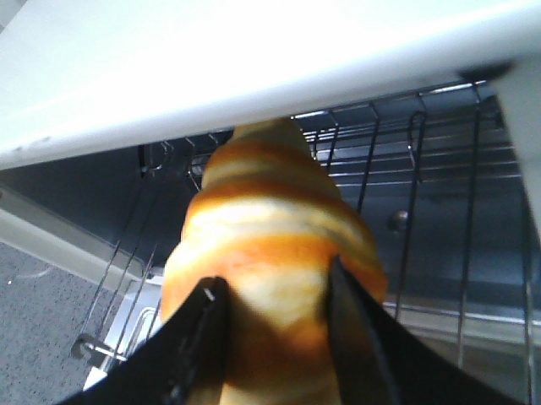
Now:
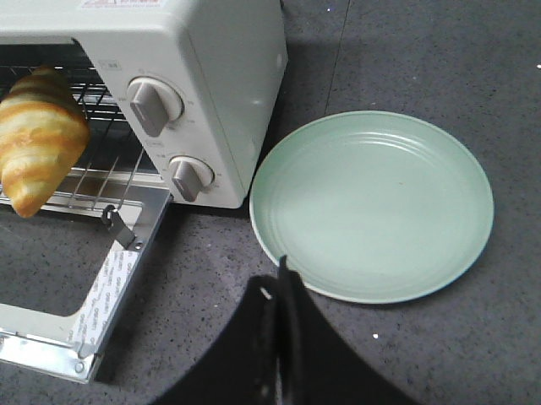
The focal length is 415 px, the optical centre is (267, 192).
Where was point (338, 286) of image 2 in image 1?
out of view
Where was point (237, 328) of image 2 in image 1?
on the gripper
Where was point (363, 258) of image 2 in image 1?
out of view
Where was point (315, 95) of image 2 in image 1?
out of view
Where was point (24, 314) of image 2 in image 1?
out of view
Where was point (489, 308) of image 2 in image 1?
out of view
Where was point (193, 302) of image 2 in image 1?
out of view
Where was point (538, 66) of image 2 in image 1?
out of view
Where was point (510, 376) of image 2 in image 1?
out of view
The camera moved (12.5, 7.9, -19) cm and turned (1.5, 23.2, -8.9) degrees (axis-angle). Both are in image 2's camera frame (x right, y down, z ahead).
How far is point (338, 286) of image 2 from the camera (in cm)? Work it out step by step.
In image 1: out of view, so can't triangulate
Estimated depth ~ 32.3 cm
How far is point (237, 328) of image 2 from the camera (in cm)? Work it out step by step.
In image 1: it moves with the camera, so can't triangulate
Estimated depth ~ 8.4 cm
